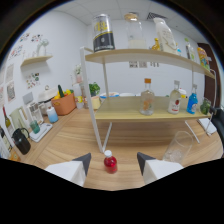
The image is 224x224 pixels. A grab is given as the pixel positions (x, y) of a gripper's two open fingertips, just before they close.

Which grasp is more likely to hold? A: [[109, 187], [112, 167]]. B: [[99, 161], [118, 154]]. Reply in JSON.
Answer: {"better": "B", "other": "misses"}

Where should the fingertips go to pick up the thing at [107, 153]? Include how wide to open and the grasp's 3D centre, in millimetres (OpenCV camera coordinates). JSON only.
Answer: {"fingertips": [[102, 160], [116, 157]], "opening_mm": 39, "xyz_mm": [-7, 127, 214]}

